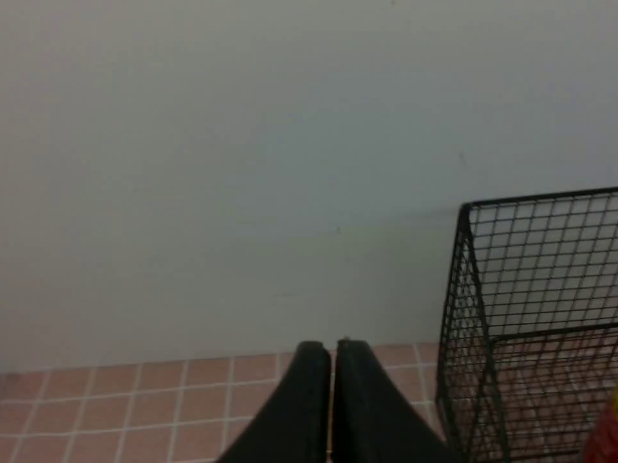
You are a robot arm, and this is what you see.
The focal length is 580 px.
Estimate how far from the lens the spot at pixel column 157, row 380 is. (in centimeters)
60.4 cm.

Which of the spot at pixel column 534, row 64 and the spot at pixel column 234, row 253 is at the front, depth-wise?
The spot at pixel column 534, row 64.

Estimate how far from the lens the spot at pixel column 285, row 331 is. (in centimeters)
59.8 cm.

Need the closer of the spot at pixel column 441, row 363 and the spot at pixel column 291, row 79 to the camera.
The spot at pixel column 291, row 79.

